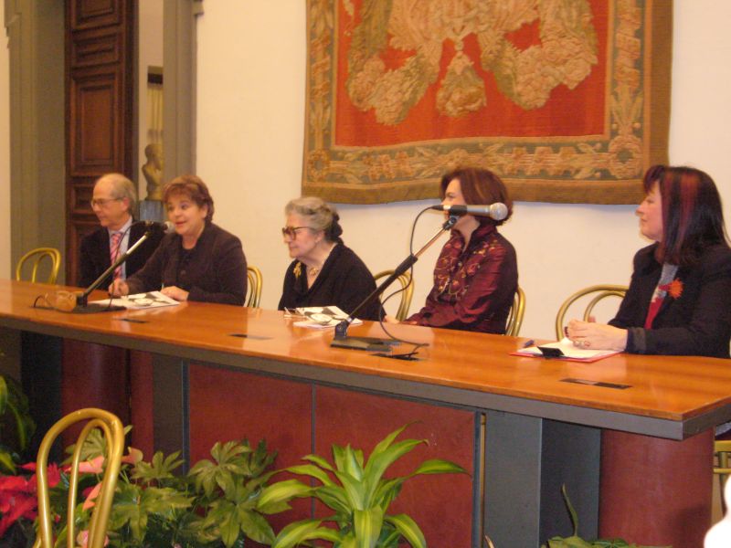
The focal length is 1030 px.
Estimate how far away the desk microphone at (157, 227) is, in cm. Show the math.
Edges: (143, 227), (172, 227)
Physical span parallel to the image plane ≈ 12.4 cm
Span in pixels = 172 − 143 = 29 px
Distance from the camera = focal length × physical span ÷ span in pixels = 1030 × 12.4 ÷ 29 = 440.4 cm
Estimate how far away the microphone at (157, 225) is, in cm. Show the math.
Edges: (144, 226), (173, 226)
Physical span parallel to the image plane ≈ 12.4 cm
Span in pixels = 173 − 144 = 29 px
Distance from the camera = focal length × physical span ÷ span in pixels = 1030 × 12.4 ÷ 29 = 440.4 cm
